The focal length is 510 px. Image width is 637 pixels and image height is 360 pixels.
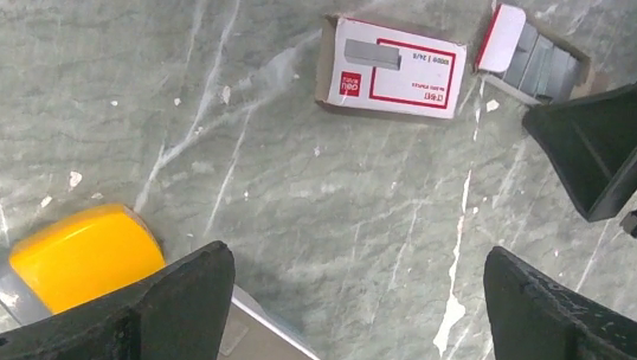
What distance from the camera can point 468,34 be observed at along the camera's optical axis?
0.855 feet

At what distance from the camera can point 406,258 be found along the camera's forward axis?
0.278 m

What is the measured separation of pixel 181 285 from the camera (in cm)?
11.3

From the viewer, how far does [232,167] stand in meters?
0.232

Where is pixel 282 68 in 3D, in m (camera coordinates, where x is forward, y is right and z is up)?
(0.230, -0.015, 0.049)

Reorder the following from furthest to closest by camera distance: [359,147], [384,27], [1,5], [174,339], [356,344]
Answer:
[356,344], [359,147], [384,27], [1,5], [174,339]

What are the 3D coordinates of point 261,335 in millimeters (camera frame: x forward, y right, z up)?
(216, -23, -65)

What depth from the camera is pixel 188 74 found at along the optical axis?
0.709 feet

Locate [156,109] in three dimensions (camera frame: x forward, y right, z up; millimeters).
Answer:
(215, -64, 28)

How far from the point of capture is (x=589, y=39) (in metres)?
0.292

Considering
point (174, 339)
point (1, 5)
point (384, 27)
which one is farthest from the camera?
point (384, 27)

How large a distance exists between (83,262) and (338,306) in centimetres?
12.5

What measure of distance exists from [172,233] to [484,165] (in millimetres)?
170

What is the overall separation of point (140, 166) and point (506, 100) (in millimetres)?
192

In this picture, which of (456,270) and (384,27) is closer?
(384,27)

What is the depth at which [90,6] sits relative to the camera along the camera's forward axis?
19.9 centimetres

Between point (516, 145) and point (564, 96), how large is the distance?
0.141ft

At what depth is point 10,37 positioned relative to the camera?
192mm

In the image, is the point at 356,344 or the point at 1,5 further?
the point at 356,344

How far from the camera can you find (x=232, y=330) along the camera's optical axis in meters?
0.213

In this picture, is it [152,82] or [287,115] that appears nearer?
[152,82]

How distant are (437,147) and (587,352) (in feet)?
0.671

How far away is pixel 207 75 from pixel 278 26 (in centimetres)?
3.7
